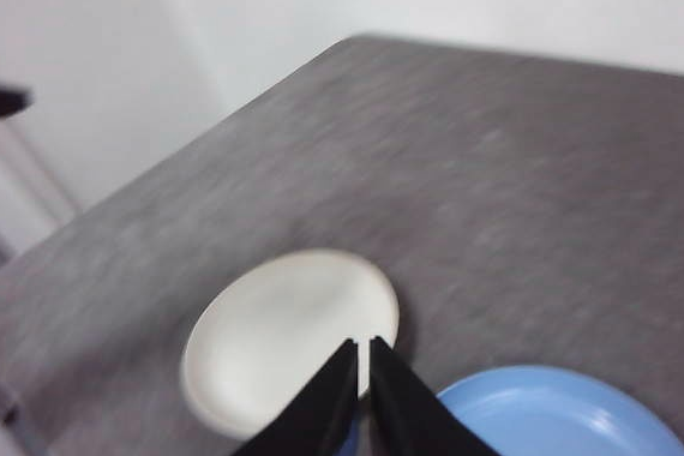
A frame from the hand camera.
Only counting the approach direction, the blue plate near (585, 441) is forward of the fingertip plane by 193 mm.
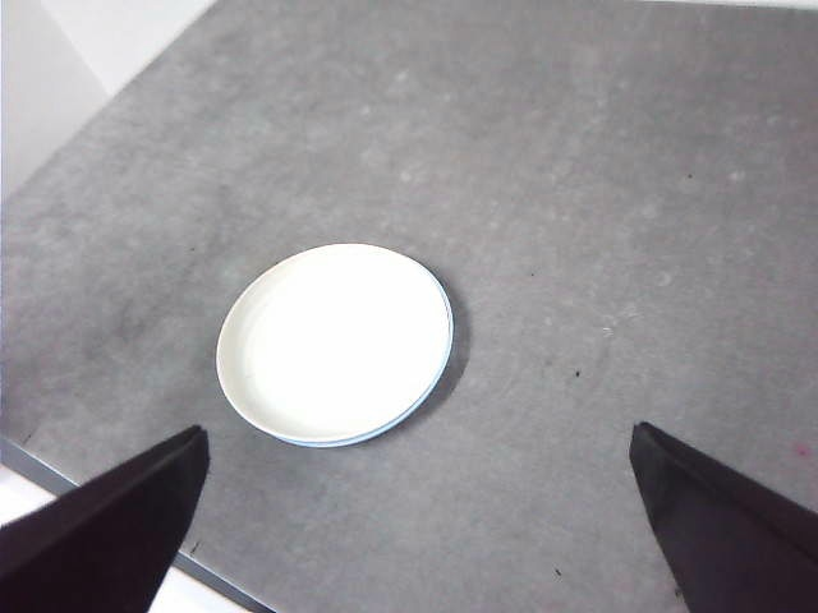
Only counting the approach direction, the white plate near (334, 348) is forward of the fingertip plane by 360 mm.
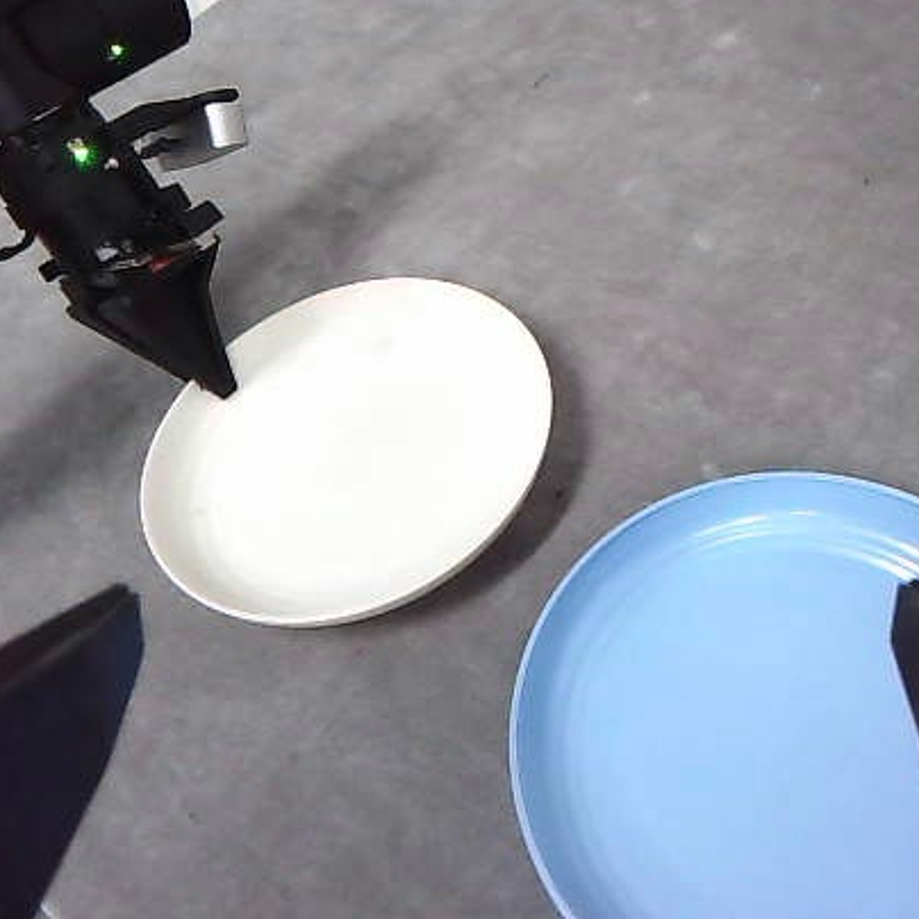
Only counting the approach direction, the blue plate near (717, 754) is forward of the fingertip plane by 187 mm.
